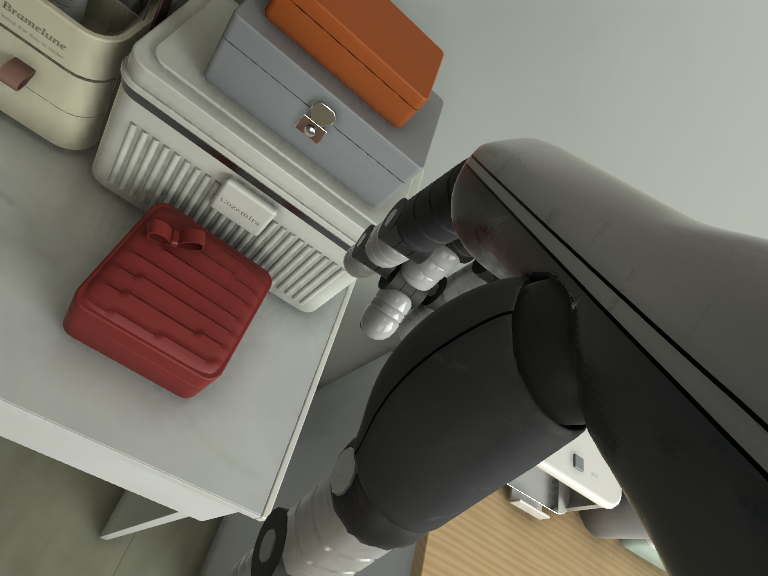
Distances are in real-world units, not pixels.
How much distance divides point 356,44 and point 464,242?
29.4cm

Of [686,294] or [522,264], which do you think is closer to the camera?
[686,294]

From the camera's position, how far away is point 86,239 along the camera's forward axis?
48.1 cm

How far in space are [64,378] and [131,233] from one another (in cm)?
13.3

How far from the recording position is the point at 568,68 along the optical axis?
20.24 inches

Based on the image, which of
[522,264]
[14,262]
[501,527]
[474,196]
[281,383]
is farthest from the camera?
[501,527]

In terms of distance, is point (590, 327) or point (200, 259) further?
point (200, 259)

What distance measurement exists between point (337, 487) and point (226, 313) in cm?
35.0

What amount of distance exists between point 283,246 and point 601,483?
0.51m

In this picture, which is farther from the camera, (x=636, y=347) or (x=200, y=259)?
(x=200, y=259)

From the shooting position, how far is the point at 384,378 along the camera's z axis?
0.401 feet

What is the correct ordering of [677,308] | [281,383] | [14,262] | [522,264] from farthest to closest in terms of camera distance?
[281,383]
[14,262]
[522,264]
[677,308]

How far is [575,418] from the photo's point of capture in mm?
102

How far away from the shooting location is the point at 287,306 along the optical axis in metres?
0.59

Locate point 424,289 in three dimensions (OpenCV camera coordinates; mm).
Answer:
(21, 1, 263)

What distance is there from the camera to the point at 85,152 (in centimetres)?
51.6

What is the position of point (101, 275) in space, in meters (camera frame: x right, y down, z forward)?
(-0.229, -0.010, 0.409)

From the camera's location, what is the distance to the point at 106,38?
0.40m

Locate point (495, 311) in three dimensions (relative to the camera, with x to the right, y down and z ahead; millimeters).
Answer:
(23, 5, 105)

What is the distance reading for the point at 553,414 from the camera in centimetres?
10.2

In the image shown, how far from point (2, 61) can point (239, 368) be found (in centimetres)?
34.0

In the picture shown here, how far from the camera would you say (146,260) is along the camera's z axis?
0.43 metres

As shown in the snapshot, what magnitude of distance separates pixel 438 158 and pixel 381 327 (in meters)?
0.42
